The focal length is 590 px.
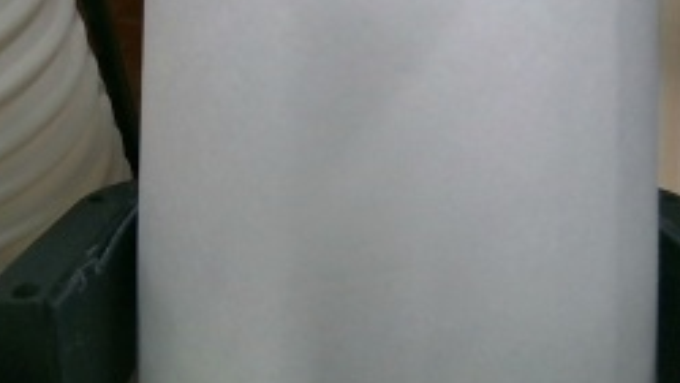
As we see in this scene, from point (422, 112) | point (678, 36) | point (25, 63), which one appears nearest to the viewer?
point (422, 112)

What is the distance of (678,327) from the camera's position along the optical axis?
7.4 cm

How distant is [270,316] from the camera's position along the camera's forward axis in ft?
0.202

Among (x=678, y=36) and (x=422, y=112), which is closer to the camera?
(x=422, y=112)

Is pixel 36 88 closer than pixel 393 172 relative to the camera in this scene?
No

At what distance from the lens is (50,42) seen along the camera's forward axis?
127mm

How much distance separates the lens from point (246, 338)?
63mm

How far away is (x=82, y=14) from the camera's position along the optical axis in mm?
149

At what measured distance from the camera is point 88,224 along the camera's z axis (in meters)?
0.079

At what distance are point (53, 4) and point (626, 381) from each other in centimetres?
13.0

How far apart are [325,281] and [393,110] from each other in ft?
0.060

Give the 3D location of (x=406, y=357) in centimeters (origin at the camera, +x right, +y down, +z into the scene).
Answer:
(0.7, 1.7, 6.0)

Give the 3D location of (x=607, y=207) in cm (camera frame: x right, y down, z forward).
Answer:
(2.8, 0.2, 6.3)

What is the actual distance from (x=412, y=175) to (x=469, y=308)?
0.015m

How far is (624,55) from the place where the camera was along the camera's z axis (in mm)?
63

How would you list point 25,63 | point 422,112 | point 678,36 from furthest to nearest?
point 678,36, point 25,63, point 422,112

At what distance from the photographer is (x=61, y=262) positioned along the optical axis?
69mm

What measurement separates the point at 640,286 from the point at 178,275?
52 mm

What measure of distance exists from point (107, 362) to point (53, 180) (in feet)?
0.276

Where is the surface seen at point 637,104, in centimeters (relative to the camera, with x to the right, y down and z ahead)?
(3.2, -0.9, 6.5)

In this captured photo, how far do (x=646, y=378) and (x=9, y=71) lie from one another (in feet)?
0.404

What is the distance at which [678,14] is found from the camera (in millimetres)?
288

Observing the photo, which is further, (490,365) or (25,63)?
(25,63)
